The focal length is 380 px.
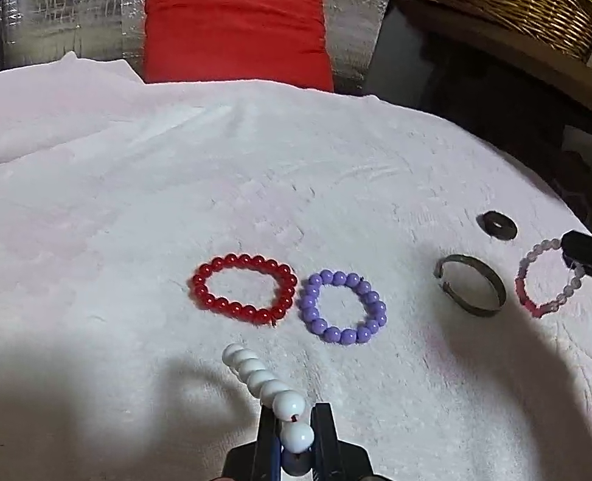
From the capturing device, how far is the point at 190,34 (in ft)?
2.152

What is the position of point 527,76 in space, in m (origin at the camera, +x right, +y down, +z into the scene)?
(0.635, -0.499, 0.834)

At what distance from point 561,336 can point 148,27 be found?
852 millimetres

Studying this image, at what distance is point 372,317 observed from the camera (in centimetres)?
23.4

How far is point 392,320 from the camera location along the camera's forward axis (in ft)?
0.776

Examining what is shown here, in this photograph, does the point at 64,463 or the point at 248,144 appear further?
the point at 248,144

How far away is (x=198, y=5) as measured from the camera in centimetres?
66.8

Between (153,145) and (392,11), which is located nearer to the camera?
(153,145)

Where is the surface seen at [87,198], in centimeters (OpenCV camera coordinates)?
(-18.1, -4.5, 29.3)

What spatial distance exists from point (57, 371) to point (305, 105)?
504mm

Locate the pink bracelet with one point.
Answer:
(544, 277)

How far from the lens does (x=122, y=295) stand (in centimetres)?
21.7

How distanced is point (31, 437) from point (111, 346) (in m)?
0.070

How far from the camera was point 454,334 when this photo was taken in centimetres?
23.6

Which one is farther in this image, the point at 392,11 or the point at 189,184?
the point at 392,11

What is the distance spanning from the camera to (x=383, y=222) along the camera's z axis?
0.324 metres

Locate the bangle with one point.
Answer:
(472,283)

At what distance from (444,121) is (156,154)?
57.8cm

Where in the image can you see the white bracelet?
(266, 388)

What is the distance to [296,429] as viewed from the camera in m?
0.095

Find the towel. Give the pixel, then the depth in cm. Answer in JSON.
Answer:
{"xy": [107, 205], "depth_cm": 28.6}
